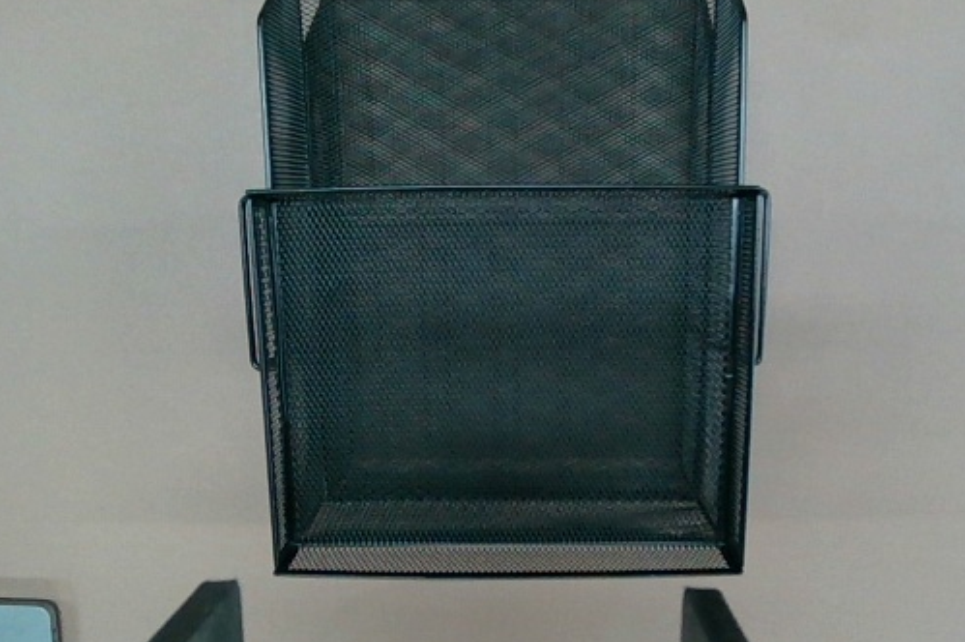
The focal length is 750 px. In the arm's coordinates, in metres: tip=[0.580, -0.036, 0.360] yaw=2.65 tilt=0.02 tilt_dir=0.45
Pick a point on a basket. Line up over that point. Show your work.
Basket: pixel (505, 238)
Spot straight below the gripper: (503, 346)
Gap right in the picture: about 0.003 m
Gap up in the picture: about 0.074 m
Picture right, in the arm's axes = (cos(yaw), sin(yaw)) = (cos(2.65), sin(2.65)) = (-0.882, 0.472)
Picture up, in the arm's axes = (-sin(yaw), cos(yaw)) = (-0.472, -0.882)
Move = gap right * picture right + gap up * picture up = 0.003 * (-0.882, 0.472) + 0.074 * (-0.472, -0.882) = (-0.038, -0.064) m
Goal = tip + move = (0.580, -0.036) + (-0.038, -0.064) = (0.542, -0.100) m
Length of the move = sqrt((-0.038)^2 + (-0.064)^2) = 0.074 m
Lined up already (within 0.02 m)? 0.074 >= 0.02, so no
